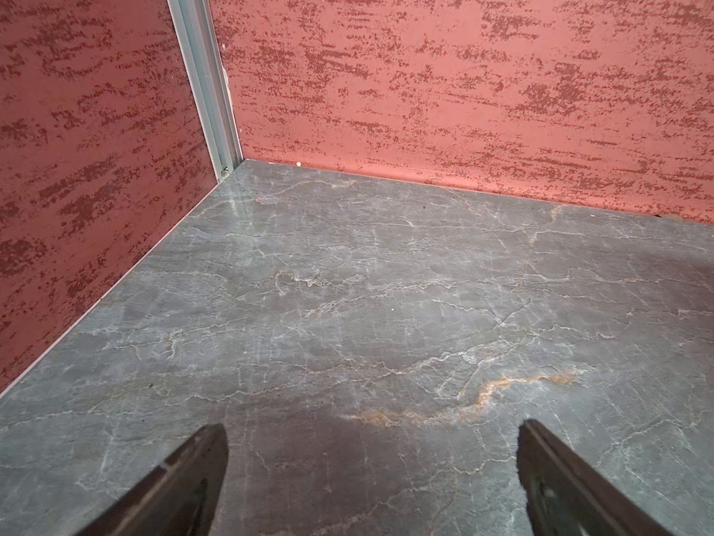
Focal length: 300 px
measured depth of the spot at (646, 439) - 18.6 centimetres
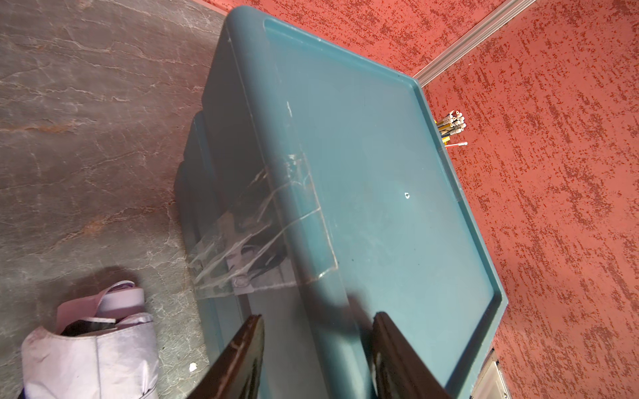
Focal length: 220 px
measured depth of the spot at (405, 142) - 17.7 centimetres
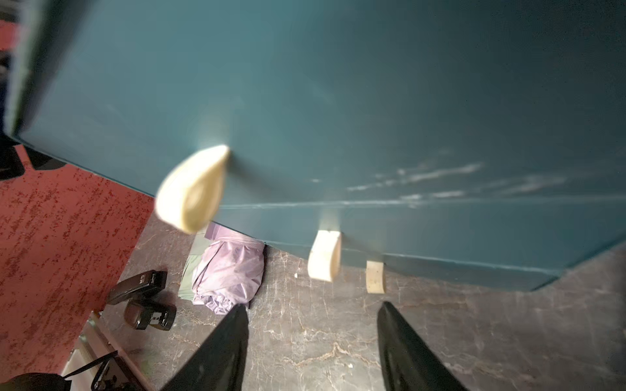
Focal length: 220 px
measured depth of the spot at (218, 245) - 25.8 centimetres
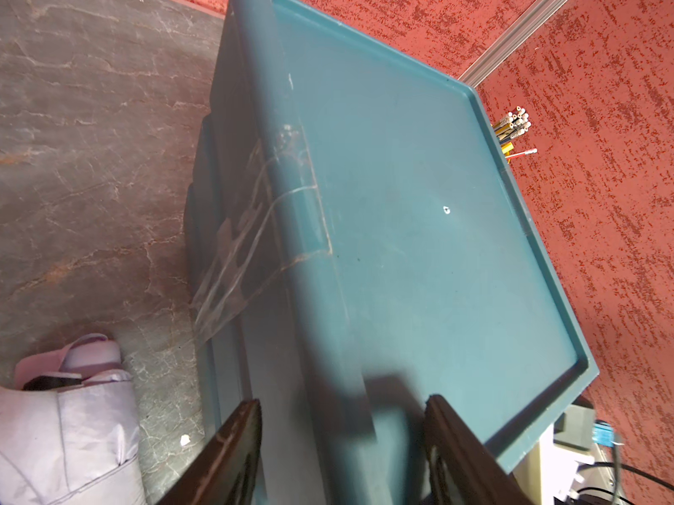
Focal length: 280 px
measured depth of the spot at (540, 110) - 61.4 centimetres
